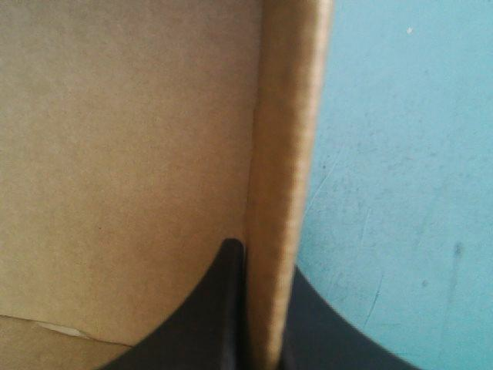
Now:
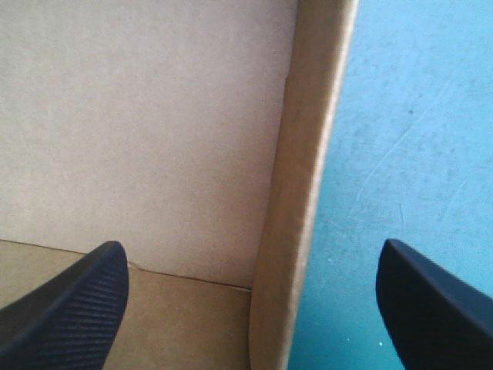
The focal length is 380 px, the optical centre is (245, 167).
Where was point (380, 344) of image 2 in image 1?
hidden
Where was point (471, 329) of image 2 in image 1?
on the gripper
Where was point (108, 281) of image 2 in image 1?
on the gripper
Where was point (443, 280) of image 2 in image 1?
on the gripper
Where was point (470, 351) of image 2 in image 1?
on the gripper
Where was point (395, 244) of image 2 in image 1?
on the gripper
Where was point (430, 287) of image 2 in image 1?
on the gripper
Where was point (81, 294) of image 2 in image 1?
on the gripper
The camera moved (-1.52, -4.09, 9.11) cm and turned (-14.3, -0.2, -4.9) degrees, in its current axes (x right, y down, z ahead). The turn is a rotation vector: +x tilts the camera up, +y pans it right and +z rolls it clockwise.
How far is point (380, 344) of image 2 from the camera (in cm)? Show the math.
Match in image 1: hidden, so can't triangulate
Depth by eye ≈ 22.7 cm
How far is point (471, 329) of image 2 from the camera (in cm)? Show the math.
Match in image 1: it moves with the camera, so can't triangulate
Depth by eye ≈ 7.5 cm
